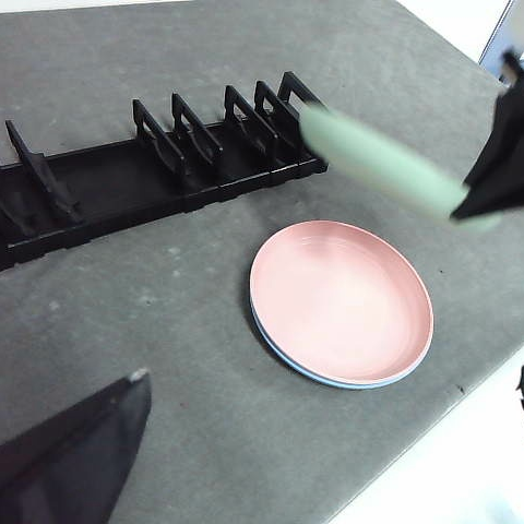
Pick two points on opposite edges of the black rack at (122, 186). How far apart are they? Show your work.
Real size ≈ 13.4 cm
Opposite edges: (132, 108), (165, 216)
Size in pixels = sqrt((165 - 132)^2 + (216 - 108)^2) = 113 px
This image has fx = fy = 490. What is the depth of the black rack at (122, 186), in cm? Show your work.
Depth = focal length * real size / size in pixels = 490 * 13.4 / 113 = 58.1 cm
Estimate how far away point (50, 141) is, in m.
0.576
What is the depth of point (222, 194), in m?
0.589
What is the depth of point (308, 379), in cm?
48.1
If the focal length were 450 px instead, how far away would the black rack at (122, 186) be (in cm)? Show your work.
Depth = focal length * real size / size in pixels = 450 * 13.4 / 113 = 53.4 cm
